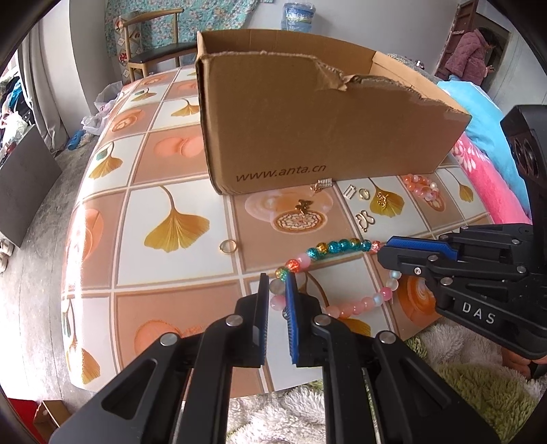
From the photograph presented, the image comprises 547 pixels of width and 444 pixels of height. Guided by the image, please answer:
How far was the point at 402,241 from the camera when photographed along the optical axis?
0.134 meters

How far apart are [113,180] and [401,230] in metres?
0.286

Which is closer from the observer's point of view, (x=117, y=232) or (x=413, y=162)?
(x=117, y=232)

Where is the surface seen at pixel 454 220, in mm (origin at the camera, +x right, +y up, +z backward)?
(231, 11, -194)

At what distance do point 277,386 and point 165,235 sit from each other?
5.07 inches

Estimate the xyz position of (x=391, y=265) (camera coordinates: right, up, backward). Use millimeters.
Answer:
(86, -26, -135)

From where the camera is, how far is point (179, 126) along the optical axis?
0.699 feet

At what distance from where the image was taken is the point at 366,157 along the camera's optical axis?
16.9cm

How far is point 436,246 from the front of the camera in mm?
112

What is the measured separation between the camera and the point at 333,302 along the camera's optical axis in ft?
0.435

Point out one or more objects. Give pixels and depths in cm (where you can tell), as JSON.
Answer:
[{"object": "pink blanket", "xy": [488, 178]}, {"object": "tiled table", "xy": [177, 273], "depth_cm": 12.9}, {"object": "open cardboard box", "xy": [307, 130], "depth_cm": 12.8}]

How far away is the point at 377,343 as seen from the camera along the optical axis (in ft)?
0.207

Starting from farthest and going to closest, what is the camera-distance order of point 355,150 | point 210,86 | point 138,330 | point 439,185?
point 439,185 > point 355,150 > point 138,330 > point 210,86

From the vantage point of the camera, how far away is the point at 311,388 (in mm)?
103

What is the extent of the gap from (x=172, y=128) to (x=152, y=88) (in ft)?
0.638

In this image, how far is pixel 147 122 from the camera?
0.216 meters

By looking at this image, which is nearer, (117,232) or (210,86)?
(210,86)

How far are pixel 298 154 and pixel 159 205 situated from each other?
118mm
